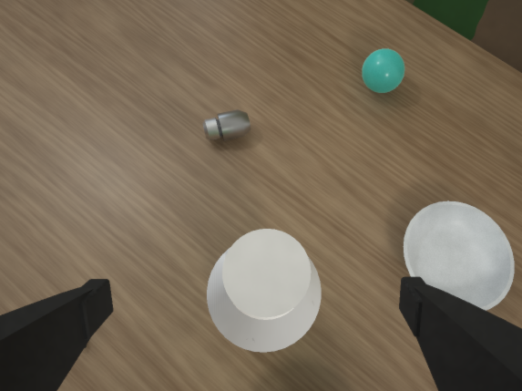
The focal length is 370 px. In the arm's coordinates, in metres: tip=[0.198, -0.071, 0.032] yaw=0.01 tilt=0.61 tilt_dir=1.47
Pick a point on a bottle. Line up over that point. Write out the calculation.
Bottle: pixel (264, 291)
Going straight down, the gripper lands at: (256, 298)
Offset right in the picture ≈ 0.002 m
Offset up in the picture ≈ 0.002 m
Picture right, in the arm's axes = (cos(yaw), sin(yaw)) = (cos(0.01), sin(0.01)) = (1.000, 0.010)
Picture up, in the arm's axes = (-sin(yaw), cos(yaw)) = (-0.010, 1.000)
Move = offset right * picture right + offset up * picture up = 0.002 * (1.000, 0.010) + 0.002 * (-0.010, 1.000) = (0.002, 0.002) m
New position = tip + move = (0.198, -0.071) + (0.002, 0.002) = (0.200, -0.069) m
Distance to move = sqrt(0.002^2 + 0.002^2) = 0.003 m
Lined up before moving (within 0.02 m)? 0.003 < 0.02, so yes
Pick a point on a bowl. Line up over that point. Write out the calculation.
Bowl: pixel (460, 252)
Going straight down, the gripper lands at: (256, 298)
Offset right in the picture ≈ 0.164 m
Offset up in the picture ≈ 0.054 m
Picture right, in the arm's axes = (cos(yaw), sin(yaw)) = (cos(0.01), sin(0.01)) = (1.000, 0.010)
Picture up, in the arm's axes = (-sin(yaw), cos(yaw)) = (-0.010, 1.000)
Move = offset right * picture right + offset up * picture up = 0.164 * (1.000, 0.010) + 0.054 * (-0.010, 1.000) = (0.163, 0.056) m
New position = tip + move = (0.198, -0.071) + (0.163, 0.056) = (0.361, -0.015) m
Distance to move = sqrt(0.163^2 + 0.056^2) = 0.172 m
Lined up before moving (within 0.02 m)? 0.172 >= 0.02, so no
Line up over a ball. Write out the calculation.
Ball: pixel (383, 70)
Going straight down, the gripper lands at: (256, 298)
Offset right in the picture ≈ 0.104 m
Offset up in the picture ≈ 0.209 m
Picture right, in the arm's axes = (cos(yaw), sin(yaw)) = (cos(0.01), sin(0.01)) = (1.000, 0.010)
Picture up, in the arm's axes = (-sin(yaw), cos(yaw)) = (-0.010, 1.000)
Move = offset right * picture right + offset up * picture up = 0.104 * (1.000, 0.010) + 0.209 * (-0.010, 1.000) = (0.102, 0.210) m
New position = tip + move = (0.198, -0.071) + (0.102, 0.210) = (0.300, 0.139) m
Distance to move = sqrt(0.102^2 + 0.210^2) = 0.233 m
Lined up before moving (within 0.02 m)? 0.233 >= 0.02, so no
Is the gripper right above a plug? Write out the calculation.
Plug: pixel (227, 125)
Going straight down, the gripper lands at: (256, 298)
Offset right in the picture ≈ -0.029 m
Offset up in the picture ≈ 0.155 m
Picture right, in the arm's axes = (cos(yaw), sin(yaw)) = (cos(0.01), sin(0.01)) = (1.000, 0.010)
Picture up, in the arm's axes = (-sin(yaw), cos(yaw)) = (-0.010, 1.000)
Move = offset right * picture right + offset up * picture up = -0.029 * (1.000, 0.010) + 0.155 * (-0.010, 1.000) = (-0.031, 0.155) m
New position = tip + move = (0.198, -0.071) + (-0.031, 0.155) = (0.167, 0.084) m
Distance to move = sqrt((-0.031)^2 + 0.155^2) = 0.158 m
Lined up (within 0.02 m)? 0.158 >= 0.02, so no
